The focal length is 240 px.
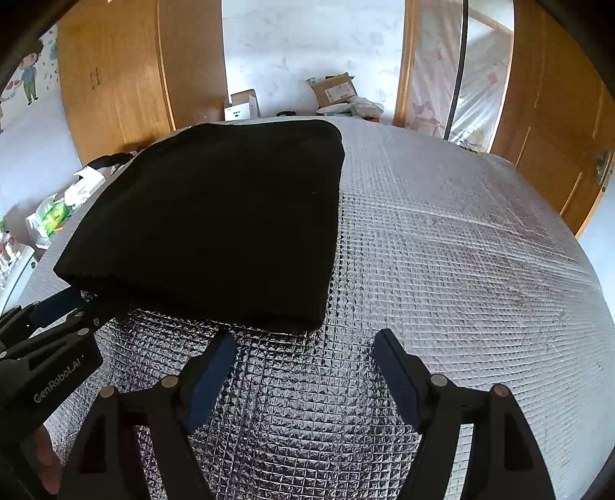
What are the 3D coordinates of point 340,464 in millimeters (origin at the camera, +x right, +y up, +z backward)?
(17, -99, -88)

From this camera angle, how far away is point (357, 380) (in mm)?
119

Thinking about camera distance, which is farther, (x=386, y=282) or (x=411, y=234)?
(x=411, y=234)

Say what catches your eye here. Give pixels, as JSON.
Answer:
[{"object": "door", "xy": [557, 115]}]

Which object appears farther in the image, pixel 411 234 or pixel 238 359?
pixel 411 234

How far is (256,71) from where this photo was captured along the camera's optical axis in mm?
925

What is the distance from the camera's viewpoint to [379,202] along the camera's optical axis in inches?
8.82

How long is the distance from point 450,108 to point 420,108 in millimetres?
237

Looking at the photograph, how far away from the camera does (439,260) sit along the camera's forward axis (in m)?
0.17

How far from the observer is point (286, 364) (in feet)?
0.41

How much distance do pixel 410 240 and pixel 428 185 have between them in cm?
12.0

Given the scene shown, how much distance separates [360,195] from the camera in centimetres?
22.9

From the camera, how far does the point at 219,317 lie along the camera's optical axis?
0.441 feet

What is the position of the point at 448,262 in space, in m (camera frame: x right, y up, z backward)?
(0.120, 0.006, -0.173)

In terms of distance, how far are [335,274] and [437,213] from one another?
14.3 centimetres

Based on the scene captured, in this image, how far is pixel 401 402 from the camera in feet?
0.25

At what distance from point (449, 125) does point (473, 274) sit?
1645 millimetres

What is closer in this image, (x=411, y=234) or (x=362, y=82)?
(x=411, y=234)
